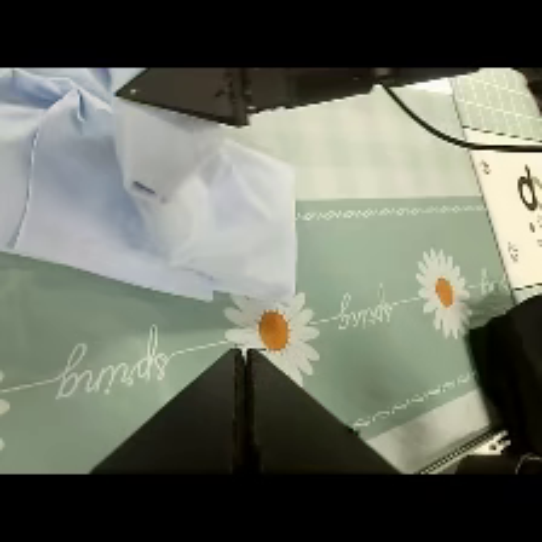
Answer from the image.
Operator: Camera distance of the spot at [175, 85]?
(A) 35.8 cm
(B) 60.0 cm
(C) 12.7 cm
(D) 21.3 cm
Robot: A
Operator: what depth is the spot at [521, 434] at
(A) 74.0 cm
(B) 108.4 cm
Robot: A
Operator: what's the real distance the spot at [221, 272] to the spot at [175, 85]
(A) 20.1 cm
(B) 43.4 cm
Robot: A
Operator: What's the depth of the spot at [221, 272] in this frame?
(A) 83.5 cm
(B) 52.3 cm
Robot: B
